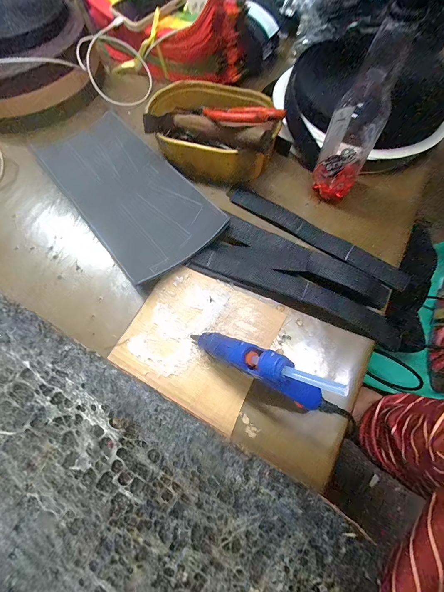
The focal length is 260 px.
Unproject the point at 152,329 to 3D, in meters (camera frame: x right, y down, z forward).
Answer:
(-0.082, 0.040, 0.306)

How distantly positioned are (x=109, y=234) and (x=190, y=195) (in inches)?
4.60

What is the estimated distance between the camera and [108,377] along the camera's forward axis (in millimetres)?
280

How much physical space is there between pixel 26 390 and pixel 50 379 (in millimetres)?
26

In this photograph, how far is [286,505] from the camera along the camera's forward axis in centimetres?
23.4

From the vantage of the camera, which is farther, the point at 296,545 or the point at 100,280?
the point at 100,280

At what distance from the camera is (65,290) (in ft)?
1.090

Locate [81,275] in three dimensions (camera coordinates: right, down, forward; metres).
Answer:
(-0.184, -0.026, 0.340)

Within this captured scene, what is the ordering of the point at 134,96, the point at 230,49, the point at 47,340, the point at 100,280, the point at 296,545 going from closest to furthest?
the point at 296,545 → the point at 47,340 → the point at 100,280 → the point at 230,49 → the point at 134,96

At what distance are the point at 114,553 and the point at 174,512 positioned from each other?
5.9 cm

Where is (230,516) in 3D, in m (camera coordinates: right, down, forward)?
(0.007, 0.196, 0.232)

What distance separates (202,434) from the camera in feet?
0.848

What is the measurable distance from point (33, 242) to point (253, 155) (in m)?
0.320

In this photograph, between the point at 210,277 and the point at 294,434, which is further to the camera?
the point at 210,277

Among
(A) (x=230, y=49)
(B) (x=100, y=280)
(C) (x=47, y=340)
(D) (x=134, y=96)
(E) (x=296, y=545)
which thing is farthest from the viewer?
(D) (x=134, y=96)

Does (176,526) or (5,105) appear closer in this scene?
(176,526)

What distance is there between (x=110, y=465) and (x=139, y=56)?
0.620 m

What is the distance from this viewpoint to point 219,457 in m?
0.250

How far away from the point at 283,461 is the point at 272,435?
0.024 meters

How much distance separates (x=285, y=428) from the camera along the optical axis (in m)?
0.269

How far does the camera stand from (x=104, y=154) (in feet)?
1.334

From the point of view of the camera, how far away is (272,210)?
362mm

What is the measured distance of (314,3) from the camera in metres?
0.425
